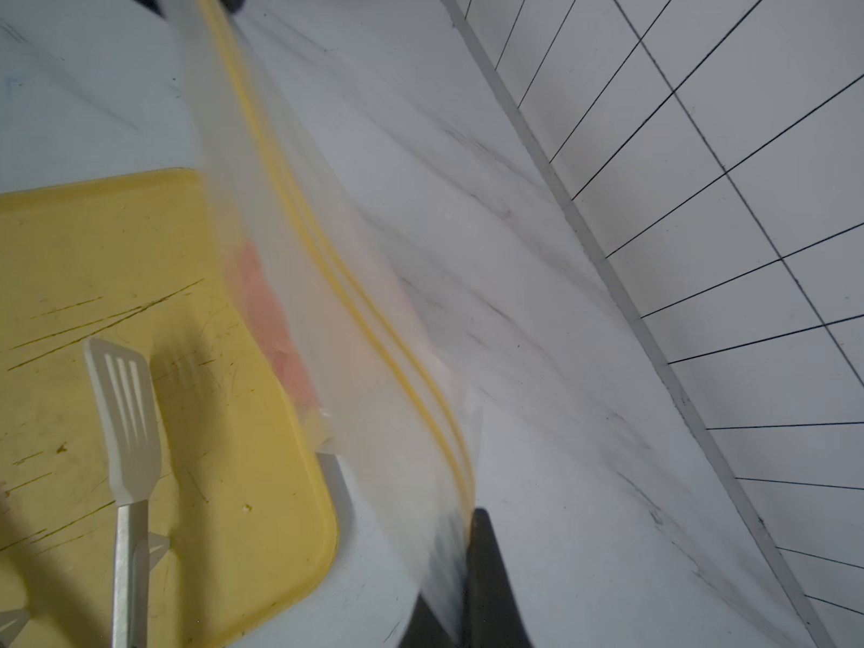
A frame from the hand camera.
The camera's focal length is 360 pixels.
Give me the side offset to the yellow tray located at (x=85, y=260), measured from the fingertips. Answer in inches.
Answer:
Around 10.6 inches left.
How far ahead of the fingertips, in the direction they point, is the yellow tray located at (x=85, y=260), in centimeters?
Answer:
18.2 centimeters or so.
